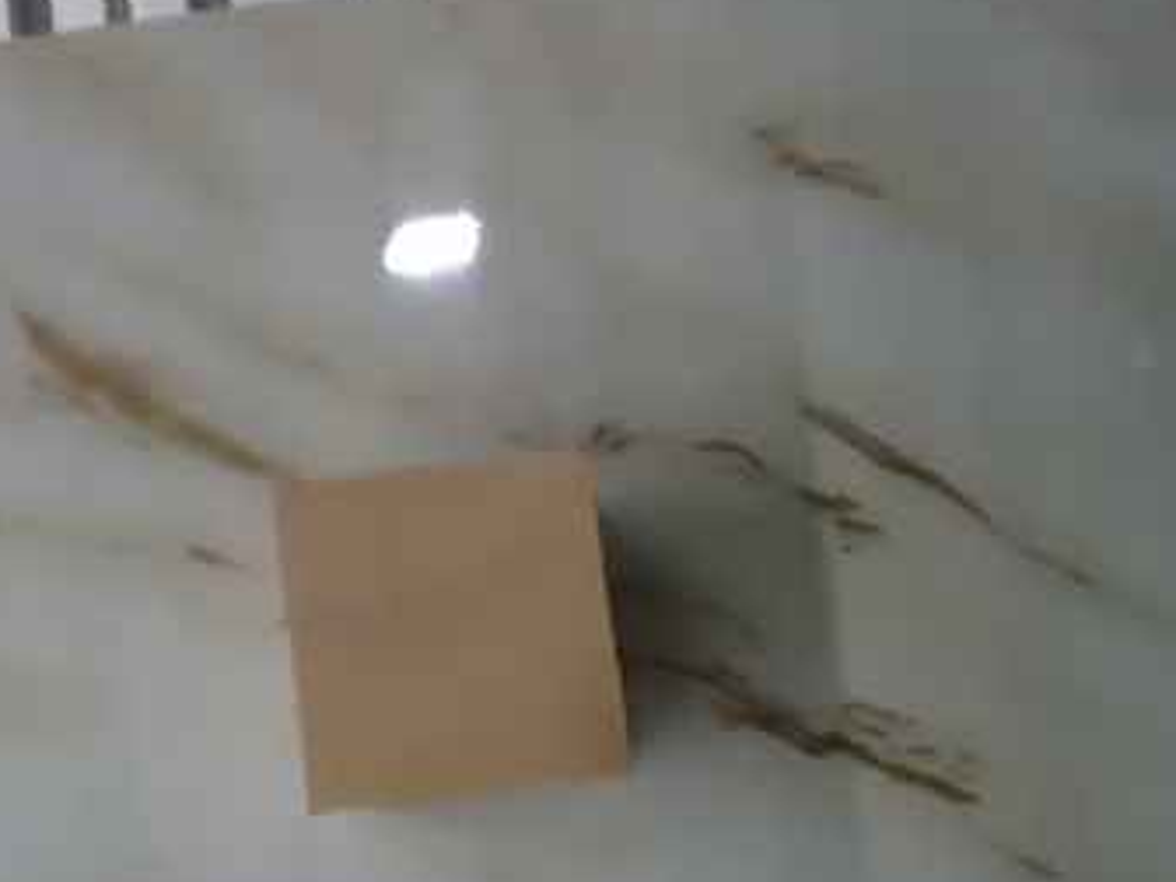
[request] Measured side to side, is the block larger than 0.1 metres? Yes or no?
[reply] No.
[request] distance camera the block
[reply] The camera is 0.28 metres from the block.
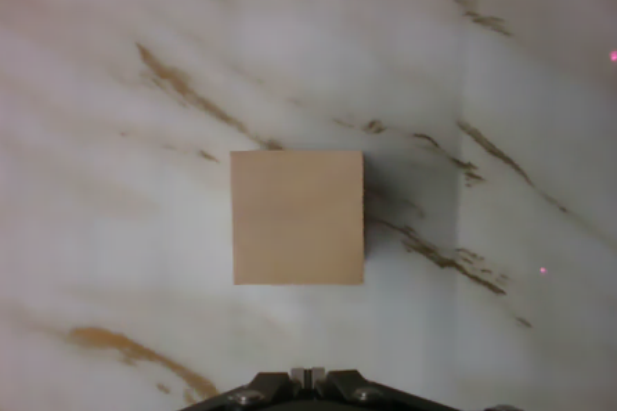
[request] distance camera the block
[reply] The camera is 0.26 metres from the block.
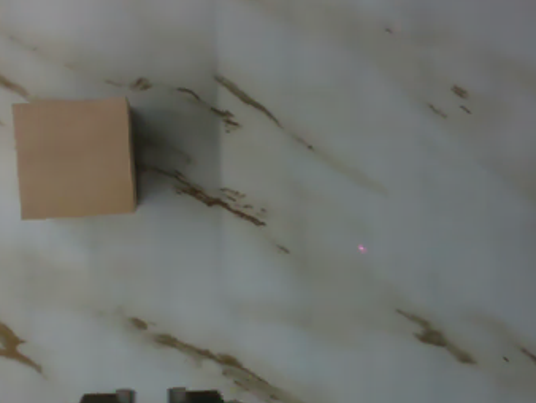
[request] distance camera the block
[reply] The camera is 0.35 metres from the block.
